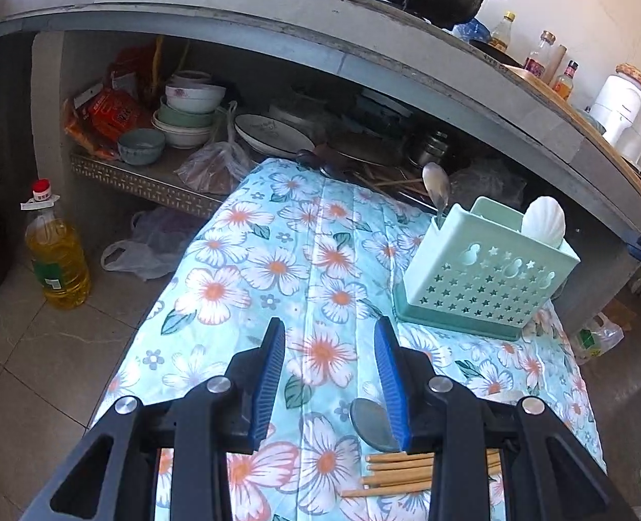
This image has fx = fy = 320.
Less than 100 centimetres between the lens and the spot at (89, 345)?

Yes.

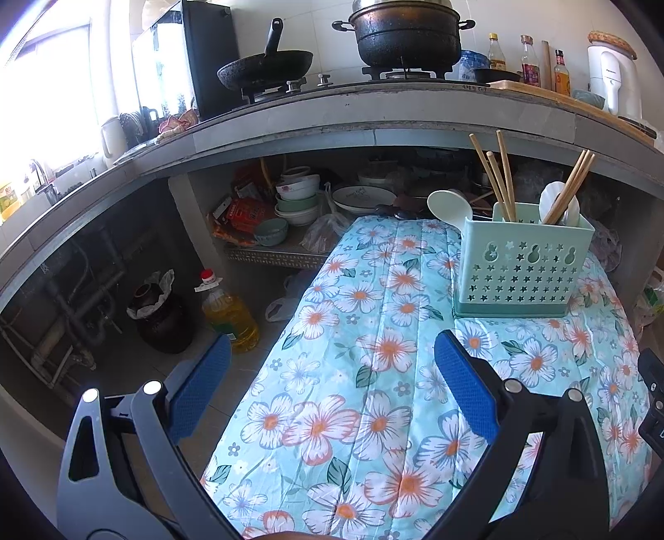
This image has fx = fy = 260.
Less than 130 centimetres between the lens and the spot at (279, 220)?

Yes.

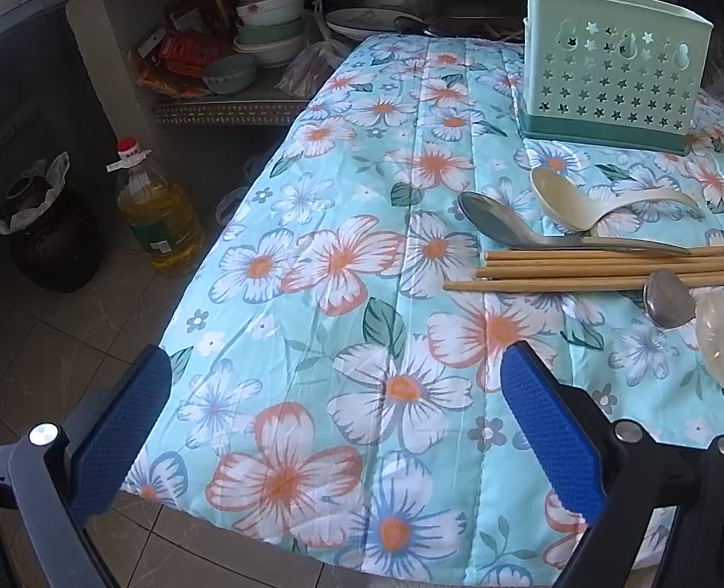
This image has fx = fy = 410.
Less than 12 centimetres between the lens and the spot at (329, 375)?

No.

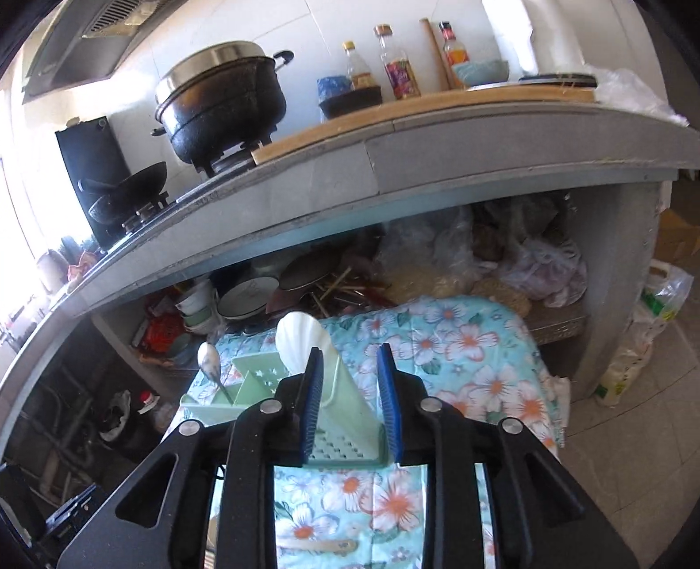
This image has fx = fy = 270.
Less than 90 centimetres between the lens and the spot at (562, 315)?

Yes.

